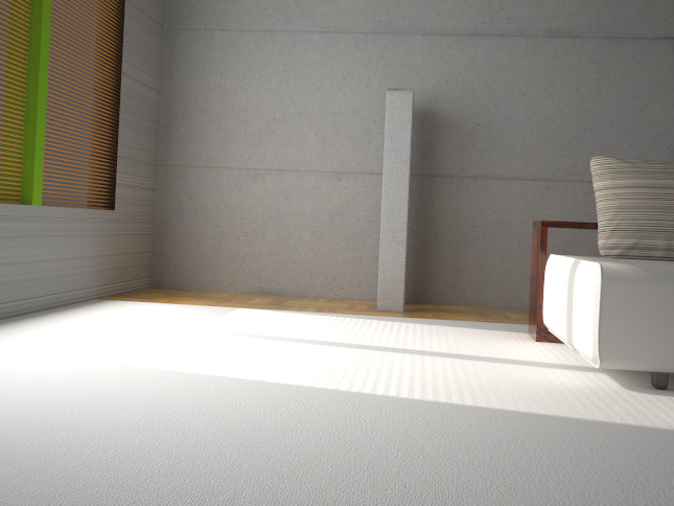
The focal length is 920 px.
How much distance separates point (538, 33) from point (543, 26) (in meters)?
0.08

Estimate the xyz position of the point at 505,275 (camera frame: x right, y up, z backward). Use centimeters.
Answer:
(142, -19, -789)

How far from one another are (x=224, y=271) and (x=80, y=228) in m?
1.92

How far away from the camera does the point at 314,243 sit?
26.4 ft

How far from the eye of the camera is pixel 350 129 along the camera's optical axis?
798 centimetres

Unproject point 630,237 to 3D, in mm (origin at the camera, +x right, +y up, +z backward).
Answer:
(1610, 86, -5136)

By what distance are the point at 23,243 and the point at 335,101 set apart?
338 centimetres

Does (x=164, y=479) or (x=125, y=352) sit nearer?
(x=164, y=479)

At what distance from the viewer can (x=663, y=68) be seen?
25.4 feet

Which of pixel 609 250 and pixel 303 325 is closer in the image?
pixel 609 250

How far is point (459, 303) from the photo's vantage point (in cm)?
794

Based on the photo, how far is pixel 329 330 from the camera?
5532mm

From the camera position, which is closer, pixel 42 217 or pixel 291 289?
pixel 42 217

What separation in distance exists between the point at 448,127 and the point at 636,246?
3.05m

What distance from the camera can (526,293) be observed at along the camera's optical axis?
25.9 feet

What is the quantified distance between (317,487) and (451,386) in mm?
1635

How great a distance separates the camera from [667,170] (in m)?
5.33

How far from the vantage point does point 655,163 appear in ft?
17.7

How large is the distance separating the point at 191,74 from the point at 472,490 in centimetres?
639

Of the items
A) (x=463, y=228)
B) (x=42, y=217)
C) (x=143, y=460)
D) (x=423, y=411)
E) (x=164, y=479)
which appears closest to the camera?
(x=164, y=479)

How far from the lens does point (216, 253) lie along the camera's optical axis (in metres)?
8.11

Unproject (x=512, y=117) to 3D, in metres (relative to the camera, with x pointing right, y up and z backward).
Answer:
(1.49, 1.15, -7.86)

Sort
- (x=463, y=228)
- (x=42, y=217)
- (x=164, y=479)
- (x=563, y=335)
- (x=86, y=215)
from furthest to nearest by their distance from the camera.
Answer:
(x=463, y=228) → (x=86, y=215) → (x=42, y=217) → (x=563, y=335) → (x=164, y=479)
